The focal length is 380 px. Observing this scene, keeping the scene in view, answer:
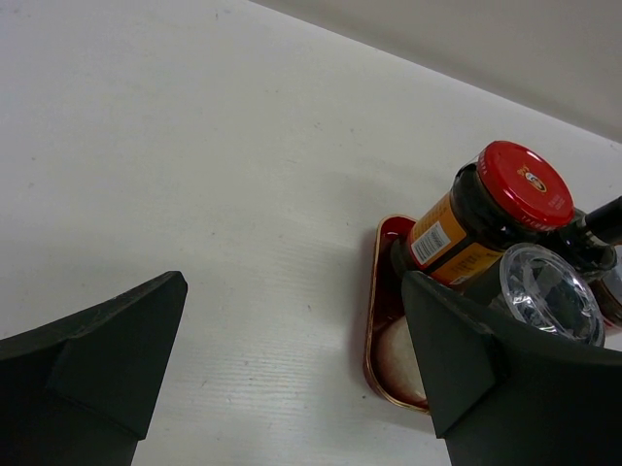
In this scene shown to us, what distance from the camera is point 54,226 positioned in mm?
253

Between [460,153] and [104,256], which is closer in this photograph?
[104,256]

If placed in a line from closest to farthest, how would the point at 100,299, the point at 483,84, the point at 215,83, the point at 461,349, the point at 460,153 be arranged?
the point at 461,349 < the point at 100,299 < the point at 215,83 < the point at 460,153 < the point at 483,84

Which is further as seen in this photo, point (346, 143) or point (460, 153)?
point (460, 153)

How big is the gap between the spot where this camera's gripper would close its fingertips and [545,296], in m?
0.124

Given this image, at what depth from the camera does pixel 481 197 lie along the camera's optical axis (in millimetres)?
225

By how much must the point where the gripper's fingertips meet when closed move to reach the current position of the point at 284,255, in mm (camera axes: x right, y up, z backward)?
(-11, 3, -154)

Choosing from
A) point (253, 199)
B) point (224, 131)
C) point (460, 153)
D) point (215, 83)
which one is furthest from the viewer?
point (460, 153)

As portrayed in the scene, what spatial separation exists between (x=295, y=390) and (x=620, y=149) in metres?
0.748

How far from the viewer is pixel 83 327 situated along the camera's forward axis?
0.088 m

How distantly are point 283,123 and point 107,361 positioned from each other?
0.332 meters

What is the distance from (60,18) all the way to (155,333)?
0.386 m

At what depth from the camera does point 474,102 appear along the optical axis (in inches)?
22.22

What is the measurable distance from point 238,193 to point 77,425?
25.3cm

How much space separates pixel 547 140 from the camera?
1.914 ft

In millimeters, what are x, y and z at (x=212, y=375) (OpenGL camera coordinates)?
(-58, -86, -238)

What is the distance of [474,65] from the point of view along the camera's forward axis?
0.598m

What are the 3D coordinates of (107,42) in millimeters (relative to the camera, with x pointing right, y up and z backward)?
(-191, 191, -364)

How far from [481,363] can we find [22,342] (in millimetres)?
99

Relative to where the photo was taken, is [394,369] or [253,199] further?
[253,199]

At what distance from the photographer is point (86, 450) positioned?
0.278 feet

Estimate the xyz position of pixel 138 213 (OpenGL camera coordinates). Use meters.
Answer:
(-0.122, 0.019, -0.279)

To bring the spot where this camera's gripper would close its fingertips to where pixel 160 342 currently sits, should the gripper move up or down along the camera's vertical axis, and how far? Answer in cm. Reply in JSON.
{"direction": "down", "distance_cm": 1.8}

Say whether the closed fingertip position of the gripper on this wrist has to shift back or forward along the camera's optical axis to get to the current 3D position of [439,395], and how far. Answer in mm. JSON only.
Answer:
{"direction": "back", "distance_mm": 39}

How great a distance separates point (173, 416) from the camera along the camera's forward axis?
0.218 m

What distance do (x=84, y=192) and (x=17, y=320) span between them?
0.099m

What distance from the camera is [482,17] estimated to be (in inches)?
21.11
